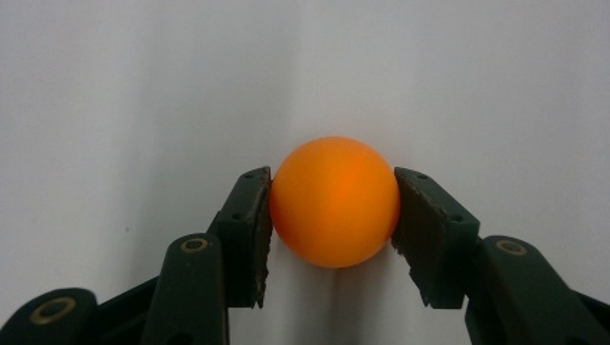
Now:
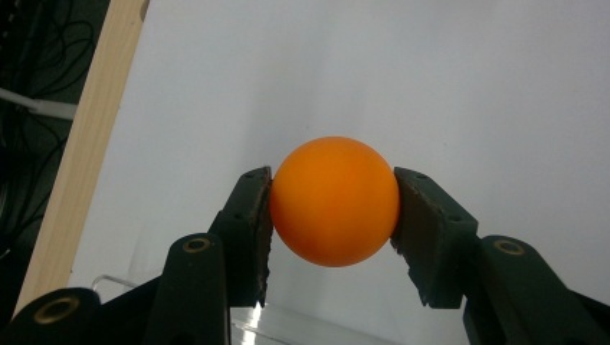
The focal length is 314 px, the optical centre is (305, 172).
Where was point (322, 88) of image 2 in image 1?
[160, 132]
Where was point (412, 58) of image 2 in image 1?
[358, 54]
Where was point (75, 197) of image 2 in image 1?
out of view
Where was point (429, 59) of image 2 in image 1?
[397, 57]
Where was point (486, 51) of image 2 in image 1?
[520, 34]
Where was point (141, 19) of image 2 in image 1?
out of view
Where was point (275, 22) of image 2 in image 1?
out of view
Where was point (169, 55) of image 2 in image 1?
out of view
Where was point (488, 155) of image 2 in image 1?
hidden
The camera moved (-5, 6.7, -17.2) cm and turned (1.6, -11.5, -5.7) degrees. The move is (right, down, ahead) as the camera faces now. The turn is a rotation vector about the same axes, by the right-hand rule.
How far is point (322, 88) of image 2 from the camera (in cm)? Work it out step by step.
In image 1: (160, 132)
Lens distortion: small
With the camera's turn undone = (160, 132) rotated by (-1.6, 11.5, 5.7) degrees = (235, 133)
Parallax in x = 235 - 322 = -87 px
Pixels from centre = 235 - 305 = -70 px
Depth = (focal length * move right - pixels from centre * move ahead) / parallax = (314 * (-5) - (-70) * (-17.2)) / (-87) = (-1570 - 1204) / (-87) = -2774 / (-87) = 31.9 cm
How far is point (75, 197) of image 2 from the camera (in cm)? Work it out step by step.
In image 1: out of view, so can't triangulate
Depth by eye ~ 39.8 cm
